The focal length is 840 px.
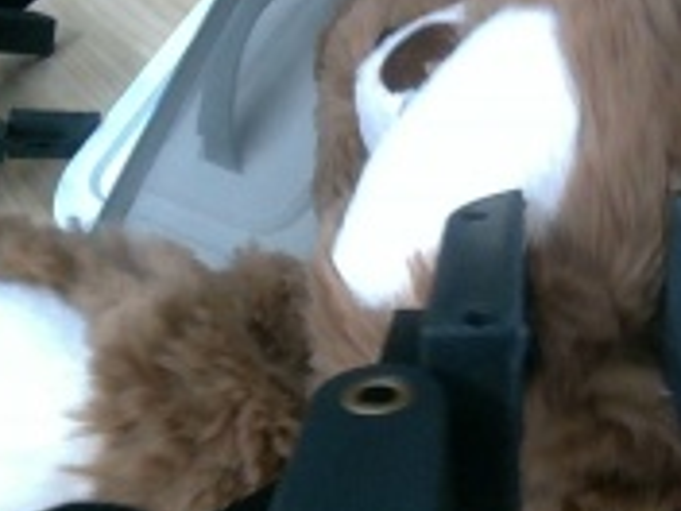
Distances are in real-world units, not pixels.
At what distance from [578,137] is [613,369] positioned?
3.3 cm

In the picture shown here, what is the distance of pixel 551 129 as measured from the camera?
4.68 inches

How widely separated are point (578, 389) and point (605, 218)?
2.3cm

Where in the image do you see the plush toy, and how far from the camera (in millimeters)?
(528, 114), 122 millimeters

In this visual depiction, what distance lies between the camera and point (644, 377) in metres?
0.11

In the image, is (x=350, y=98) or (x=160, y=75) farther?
(x=160, y=75)

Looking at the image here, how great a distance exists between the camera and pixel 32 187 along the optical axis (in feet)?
1.48

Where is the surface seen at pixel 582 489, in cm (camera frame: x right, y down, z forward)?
(3.4, 3.3, 11.4)

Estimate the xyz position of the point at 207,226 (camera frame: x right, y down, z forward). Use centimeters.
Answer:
(-5.6, -1.3, 39.0)

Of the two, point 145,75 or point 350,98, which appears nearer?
point 350,98

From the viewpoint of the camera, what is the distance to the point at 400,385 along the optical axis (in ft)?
0.24

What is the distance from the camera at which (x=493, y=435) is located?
7.6cm

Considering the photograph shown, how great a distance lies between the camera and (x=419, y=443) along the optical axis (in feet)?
0.21

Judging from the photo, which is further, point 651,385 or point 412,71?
point 412,71

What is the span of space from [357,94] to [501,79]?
0.377 feet

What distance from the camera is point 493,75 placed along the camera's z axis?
12.9 centimetres

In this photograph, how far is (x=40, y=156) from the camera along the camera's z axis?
43.0 centimetres

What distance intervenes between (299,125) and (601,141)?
292 mm
